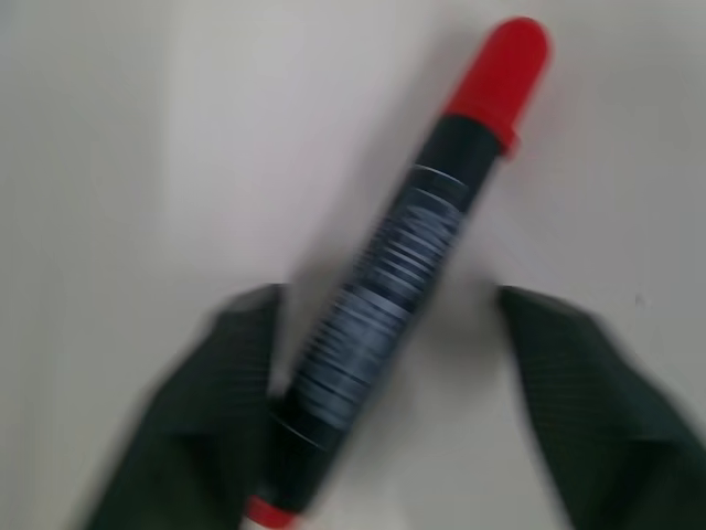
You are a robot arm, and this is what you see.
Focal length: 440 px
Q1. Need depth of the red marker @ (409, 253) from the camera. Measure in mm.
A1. I'd say 90 millimeters.

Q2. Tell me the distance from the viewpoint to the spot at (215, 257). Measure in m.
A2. Estimated at 0.109 meters.

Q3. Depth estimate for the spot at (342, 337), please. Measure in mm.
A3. Its depth is about 88 millimeters.

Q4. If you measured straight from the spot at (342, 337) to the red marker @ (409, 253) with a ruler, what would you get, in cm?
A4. roughly 2.2 centimeters

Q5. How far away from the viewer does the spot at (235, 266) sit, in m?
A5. About 0.108 meters.

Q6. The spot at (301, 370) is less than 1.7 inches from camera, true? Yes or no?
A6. no

